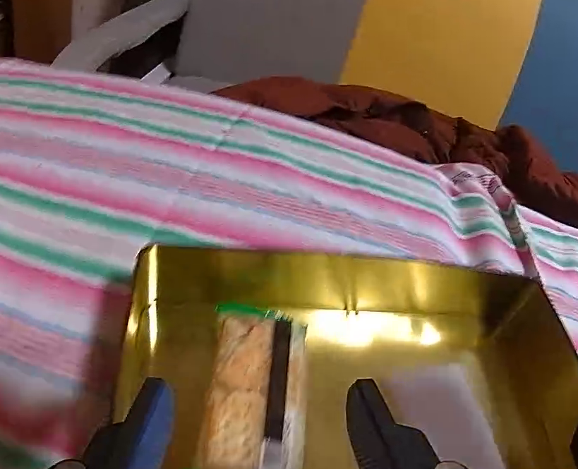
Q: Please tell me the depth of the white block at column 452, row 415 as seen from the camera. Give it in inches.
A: 8.7 inches
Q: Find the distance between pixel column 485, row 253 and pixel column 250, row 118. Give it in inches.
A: 10.7 inches
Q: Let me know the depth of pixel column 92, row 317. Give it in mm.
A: 237 millimeters
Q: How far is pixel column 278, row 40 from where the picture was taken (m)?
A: 0.891 meters
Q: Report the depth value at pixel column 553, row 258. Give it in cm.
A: 41.3 centimeters
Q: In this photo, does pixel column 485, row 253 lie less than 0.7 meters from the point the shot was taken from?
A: yep
